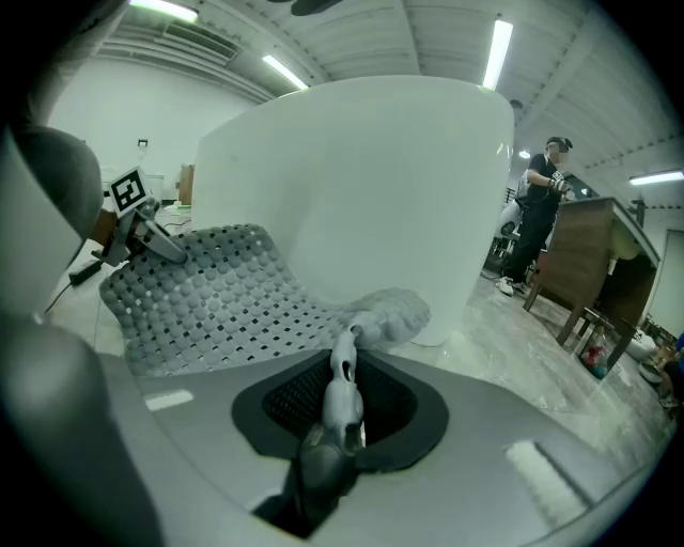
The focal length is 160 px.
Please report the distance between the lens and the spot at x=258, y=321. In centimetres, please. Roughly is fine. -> 28 centimetres
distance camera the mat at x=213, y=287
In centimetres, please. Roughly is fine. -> 26 centimetres
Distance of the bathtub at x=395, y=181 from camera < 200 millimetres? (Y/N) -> N
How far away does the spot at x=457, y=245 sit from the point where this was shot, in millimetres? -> 269 millimetres
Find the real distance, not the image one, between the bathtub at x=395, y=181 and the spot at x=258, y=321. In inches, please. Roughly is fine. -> 15 inches
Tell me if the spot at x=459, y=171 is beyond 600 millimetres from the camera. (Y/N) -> N
